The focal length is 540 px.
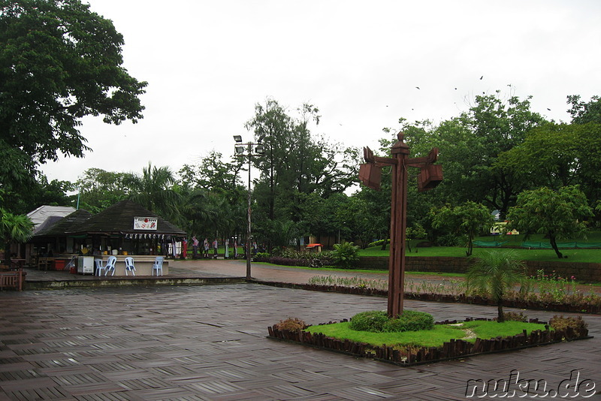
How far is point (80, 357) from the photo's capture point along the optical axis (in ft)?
22.5

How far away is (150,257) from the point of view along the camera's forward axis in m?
24.8

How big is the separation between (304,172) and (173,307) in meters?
33.0

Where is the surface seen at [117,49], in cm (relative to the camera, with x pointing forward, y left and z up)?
(2314, 785, 650)

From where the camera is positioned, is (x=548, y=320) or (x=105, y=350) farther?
(x=548, y=320)

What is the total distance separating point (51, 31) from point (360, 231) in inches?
1223

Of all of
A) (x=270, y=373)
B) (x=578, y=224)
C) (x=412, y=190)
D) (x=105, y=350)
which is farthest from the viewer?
(x=412, y=190)

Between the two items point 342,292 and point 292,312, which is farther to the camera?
point 342,292

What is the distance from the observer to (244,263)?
38.0m

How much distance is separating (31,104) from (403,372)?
63.1 ft

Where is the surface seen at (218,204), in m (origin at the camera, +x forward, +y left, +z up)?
(43.09, 6.58, -0.33)

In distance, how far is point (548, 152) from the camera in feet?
99.4

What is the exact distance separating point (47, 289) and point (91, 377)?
45.9 feet

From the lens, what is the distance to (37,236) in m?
30.1

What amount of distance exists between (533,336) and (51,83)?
58.6 ft

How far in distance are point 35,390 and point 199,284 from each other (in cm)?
1678

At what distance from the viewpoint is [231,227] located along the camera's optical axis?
140ft

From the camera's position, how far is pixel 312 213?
147 feet

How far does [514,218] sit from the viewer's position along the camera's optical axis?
2494 centimetres

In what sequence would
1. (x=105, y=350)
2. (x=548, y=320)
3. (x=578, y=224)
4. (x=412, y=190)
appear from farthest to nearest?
1. (x=412, y=190)
2. (x=578, y=224)
3. (x=548, y=320)
4. (x=105, y=350)

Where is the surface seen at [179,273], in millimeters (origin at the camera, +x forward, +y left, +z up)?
(25766, 5801, -3502)

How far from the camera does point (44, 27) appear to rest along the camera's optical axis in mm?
20266

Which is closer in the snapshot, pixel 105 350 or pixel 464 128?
pixel 105 350
